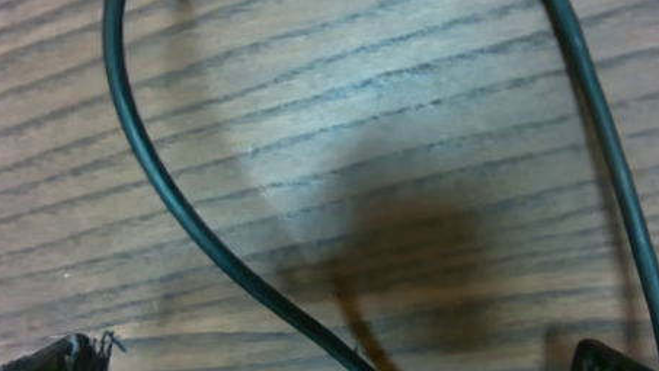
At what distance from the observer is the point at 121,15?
121 millimetres

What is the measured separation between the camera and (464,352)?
4.52 inches

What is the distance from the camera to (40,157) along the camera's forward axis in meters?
0.130

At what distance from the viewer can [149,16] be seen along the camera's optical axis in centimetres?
12.6

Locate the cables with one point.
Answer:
(111,47)

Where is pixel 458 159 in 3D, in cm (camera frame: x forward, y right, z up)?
(11.5, 3.2, 0.6)

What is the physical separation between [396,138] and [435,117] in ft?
0.036

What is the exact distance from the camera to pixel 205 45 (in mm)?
124

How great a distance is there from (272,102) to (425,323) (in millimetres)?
68

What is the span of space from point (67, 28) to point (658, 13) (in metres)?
0.150

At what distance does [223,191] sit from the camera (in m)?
0.123

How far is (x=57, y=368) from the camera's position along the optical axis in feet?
0.262

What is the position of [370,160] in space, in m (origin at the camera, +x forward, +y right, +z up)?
(0.118, 0.010, 0.006)

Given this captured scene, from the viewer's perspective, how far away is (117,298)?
0.127 m

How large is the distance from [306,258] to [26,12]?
0.102 metres
